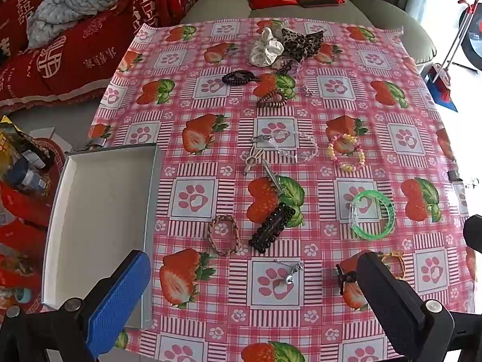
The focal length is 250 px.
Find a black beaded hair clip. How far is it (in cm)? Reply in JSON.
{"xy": [281, 215], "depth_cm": 34.8}
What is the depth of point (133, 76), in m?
0.521
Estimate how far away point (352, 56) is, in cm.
50.3
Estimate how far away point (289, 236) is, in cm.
33.8
